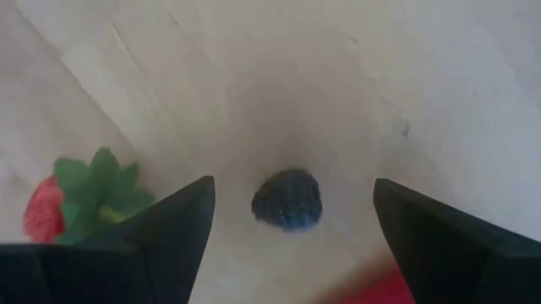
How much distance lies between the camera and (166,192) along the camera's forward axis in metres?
0.112

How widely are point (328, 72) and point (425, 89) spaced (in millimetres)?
37

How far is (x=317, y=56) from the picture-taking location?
0.336 feet

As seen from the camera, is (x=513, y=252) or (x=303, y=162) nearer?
(x=513, y=252)

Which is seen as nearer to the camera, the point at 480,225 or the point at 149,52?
the point at 480,225

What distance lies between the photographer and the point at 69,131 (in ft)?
0.360

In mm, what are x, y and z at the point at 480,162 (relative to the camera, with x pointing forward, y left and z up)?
(105, -82, -5)

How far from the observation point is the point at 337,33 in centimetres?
10.1

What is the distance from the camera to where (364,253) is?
0.111m

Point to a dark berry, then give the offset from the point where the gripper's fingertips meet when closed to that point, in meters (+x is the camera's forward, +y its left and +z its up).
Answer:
(287, 200), offset (-0.011, 0.004, 0.001)

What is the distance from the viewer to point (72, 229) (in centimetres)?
8.4

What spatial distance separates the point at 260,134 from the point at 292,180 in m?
0.021

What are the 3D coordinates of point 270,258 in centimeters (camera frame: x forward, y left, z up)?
(11.3, -0.1, -4.5)

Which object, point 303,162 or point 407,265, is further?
point 303,162

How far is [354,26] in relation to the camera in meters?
0.100

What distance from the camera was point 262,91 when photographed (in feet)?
0.344

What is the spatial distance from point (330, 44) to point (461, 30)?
1.86 inches
